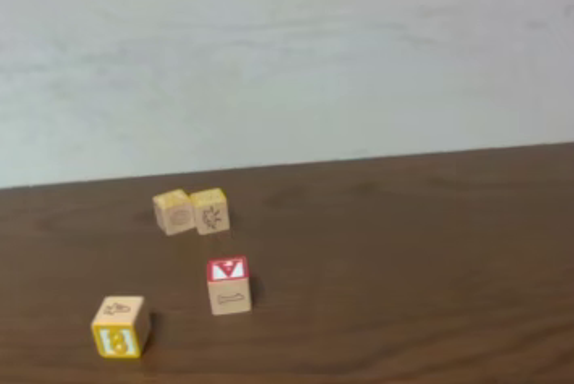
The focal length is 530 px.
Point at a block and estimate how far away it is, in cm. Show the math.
Position in the image: (123, 316)
Edge pixels: (121, 297), (121, 357)
Span in pixels = 357 - 297 = 60 px
Real span ~ 4.1 cm
Distance from the camera = focal length * real span / span in pixels = 530 * 4.1 / 60 = 36.2 cm
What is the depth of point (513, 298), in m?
0.369
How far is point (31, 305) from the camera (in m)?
0.428
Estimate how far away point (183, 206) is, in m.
0.490
